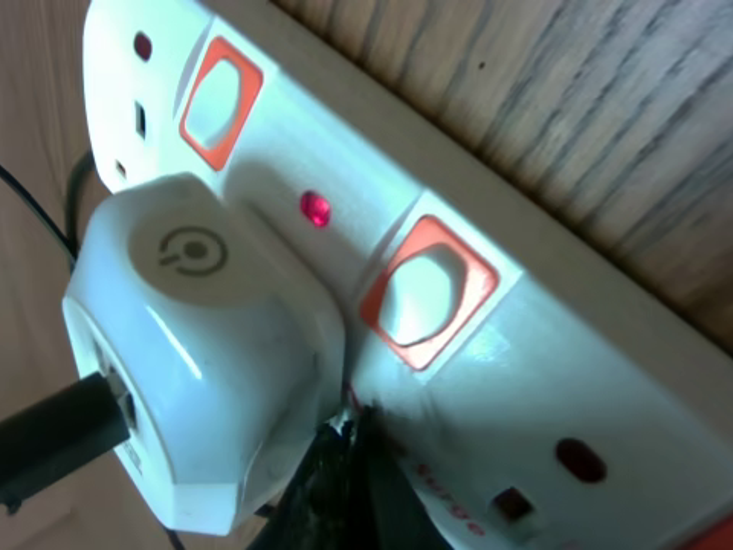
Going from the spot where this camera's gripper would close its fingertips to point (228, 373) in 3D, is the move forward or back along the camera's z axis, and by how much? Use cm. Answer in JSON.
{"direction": "back", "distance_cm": 2.9}

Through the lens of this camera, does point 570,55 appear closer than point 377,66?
Yes

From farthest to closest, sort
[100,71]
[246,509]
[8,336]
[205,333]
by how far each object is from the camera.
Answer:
[8,336], [100,71], [246,509], [205,333]

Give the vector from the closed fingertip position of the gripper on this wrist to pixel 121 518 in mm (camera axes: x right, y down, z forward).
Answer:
(-273, 239, 454)

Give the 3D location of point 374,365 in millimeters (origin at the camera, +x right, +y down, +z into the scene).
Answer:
(1, 16, 88)

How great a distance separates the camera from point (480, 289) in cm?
7.3

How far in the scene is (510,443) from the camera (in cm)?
7.7

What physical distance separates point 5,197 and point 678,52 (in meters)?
0.426

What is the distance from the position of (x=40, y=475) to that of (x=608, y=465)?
78 millimetres

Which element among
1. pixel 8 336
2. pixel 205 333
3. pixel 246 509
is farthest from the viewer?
pixel 8 336

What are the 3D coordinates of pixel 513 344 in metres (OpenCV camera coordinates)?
(0.021, 0.010, 0.072)

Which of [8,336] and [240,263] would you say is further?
[8,336]

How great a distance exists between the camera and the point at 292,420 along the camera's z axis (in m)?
0.080

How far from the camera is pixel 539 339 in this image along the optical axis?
70mm

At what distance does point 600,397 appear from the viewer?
6.6 cm

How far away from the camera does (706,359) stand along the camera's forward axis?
0.227 feet

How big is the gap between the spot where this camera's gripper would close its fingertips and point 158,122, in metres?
0.084

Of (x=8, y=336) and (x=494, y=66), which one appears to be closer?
(x=494, y=66)

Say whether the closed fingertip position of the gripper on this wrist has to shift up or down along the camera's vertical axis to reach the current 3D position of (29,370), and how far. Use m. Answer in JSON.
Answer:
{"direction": "down", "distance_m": 0.083}

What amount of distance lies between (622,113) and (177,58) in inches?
3.27

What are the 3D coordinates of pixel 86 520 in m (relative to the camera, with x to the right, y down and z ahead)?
(-0.470, 0.412, 0.819)

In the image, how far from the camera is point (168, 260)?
7.0 centimetres

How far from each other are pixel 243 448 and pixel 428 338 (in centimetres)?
3.2

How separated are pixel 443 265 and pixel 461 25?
41mm

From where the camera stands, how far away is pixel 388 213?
0.079 meters

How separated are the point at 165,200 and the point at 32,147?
24.9 cm

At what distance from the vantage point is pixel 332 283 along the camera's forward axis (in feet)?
0.286
